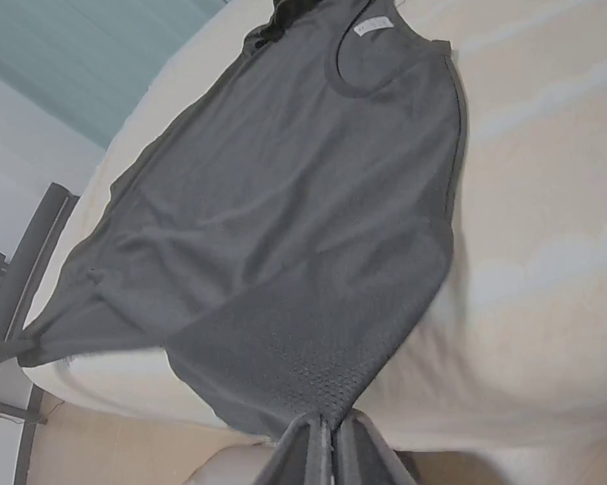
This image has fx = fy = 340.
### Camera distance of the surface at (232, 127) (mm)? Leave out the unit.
359

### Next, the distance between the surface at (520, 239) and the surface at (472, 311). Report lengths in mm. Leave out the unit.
34

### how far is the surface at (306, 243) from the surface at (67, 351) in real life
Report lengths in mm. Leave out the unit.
386

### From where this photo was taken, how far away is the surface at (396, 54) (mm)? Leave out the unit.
224

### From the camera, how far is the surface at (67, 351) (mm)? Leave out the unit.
374

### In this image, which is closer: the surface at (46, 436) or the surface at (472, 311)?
surface at (472, 311)

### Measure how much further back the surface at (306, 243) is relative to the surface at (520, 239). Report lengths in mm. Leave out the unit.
70

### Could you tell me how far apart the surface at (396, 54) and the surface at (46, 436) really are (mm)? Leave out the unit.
2565

